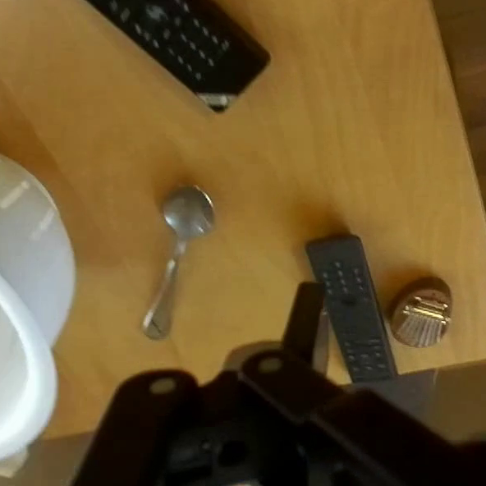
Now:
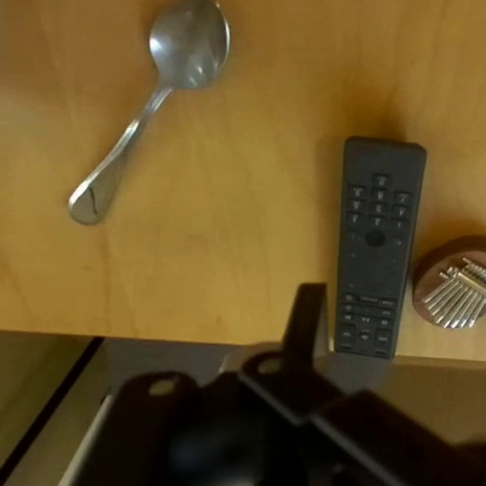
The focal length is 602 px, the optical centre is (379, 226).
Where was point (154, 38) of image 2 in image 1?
[167, 215]
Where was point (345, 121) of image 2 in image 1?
[305, 228]
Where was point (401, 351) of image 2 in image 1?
[401, 370]
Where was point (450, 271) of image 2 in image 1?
[408, 308]
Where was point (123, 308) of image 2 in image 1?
hidden
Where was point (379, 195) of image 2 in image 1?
[340, 273]
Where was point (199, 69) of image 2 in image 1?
[199, 228]
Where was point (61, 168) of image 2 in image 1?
[132, 305]
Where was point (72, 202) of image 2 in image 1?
[146, 325]
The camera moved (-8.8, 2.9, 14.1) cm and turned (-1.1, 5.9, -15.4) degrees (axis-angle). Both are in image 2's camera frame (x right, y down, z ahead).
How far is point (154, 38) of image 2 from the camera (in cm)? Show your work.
In image 1: (167, 215)
Lens distortion: small
With the camera's turn undone = (167, 215) rotated by (1.1, -5.9, 15.4) degrees = (108, 136)
Disparity in y = 136 - 38 = 98 px
Pixels from centre = 136 - 226 = -90 px
Depth = (focal length * move down - pixels from centre * move ahead) / disparity = (602 * 2.9 - (-90) * 14.1) / 98 = (1745.8 - (-1269)) / 98 = 3014.8 / 98 = 30.8 cm
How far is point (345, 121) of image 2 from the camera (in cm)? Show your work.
In image 1: (305, 228)
Lens distortion: small
With the camera's turn undone = (305, 228) rotated by (1.1, -5.9, 15.4) degrees = (245, 188)
Disparity in x = 245 - 345 = -100 px
Pixels from centre = 245 - 379 = -134 px
Depth = (focal length * move right - pixels from centre * move ahead) / disparity = (602 * (-8.8) - (-134) * 14.1) / (-100) = (-5297.6 - (-1889.4)) / (-100) = -3408.2 / (-100) = 34.1 cm
